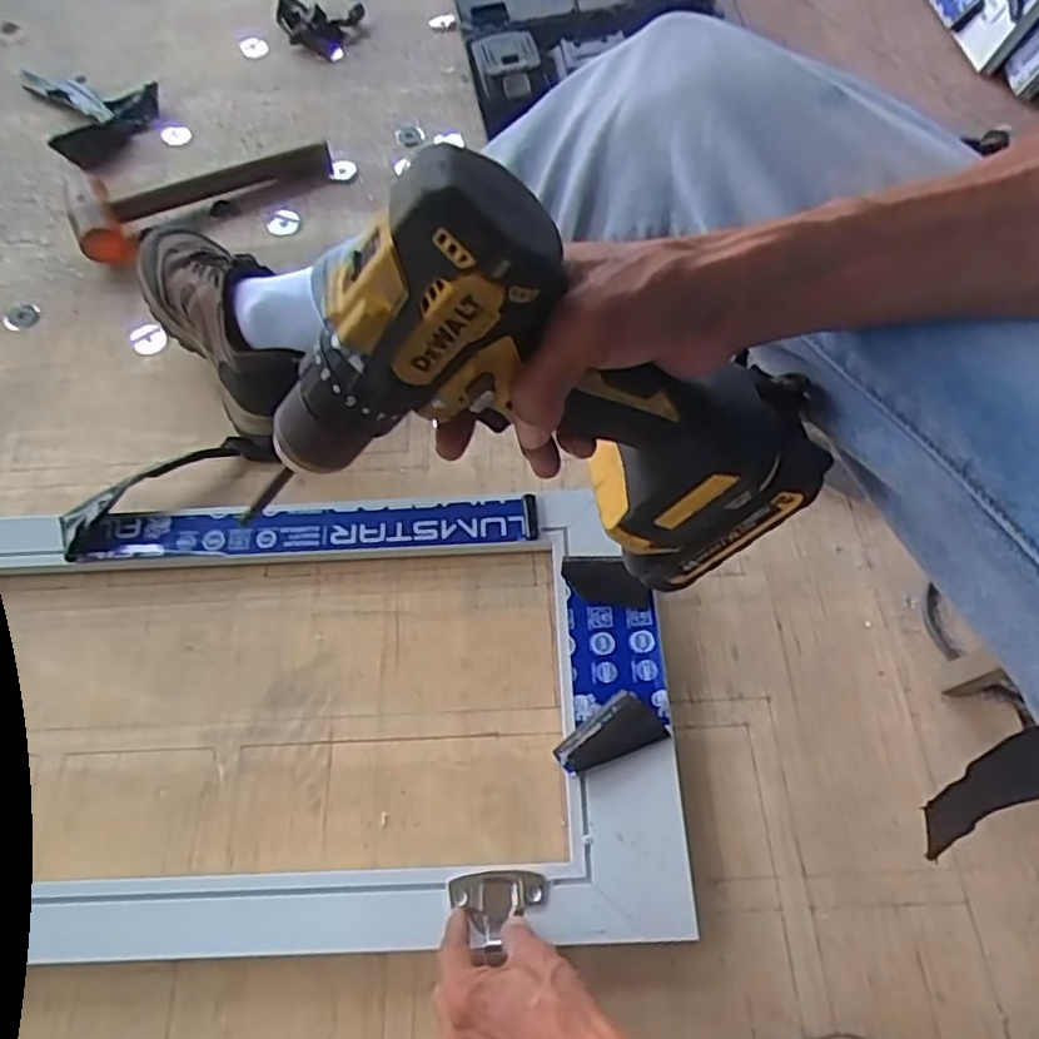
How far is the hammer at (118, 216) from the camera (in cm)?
81.9
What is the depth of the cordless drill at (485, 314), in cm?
33.7
